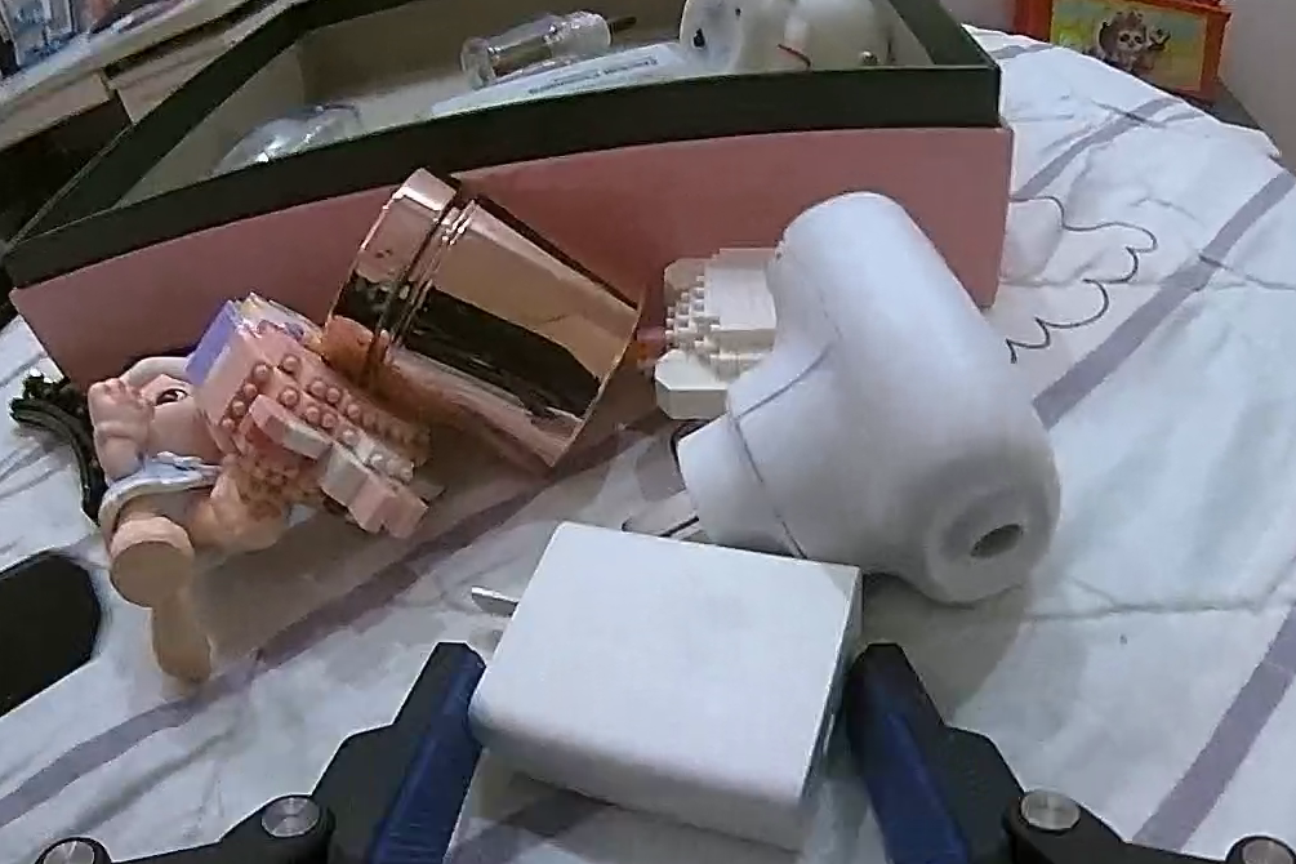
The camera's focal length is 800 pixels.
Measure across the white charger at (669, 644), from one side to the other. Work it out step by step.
Physical size ≈ 4.0 cm
Edge pixels: (628, 806), (696, 543)
Apparent size = √((696 - 628)² + (806 - 543)²) = 272 px
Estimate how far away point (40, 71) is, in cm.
115.1
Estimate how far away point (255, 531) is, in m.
0.133
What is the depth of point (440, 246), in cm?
13.5
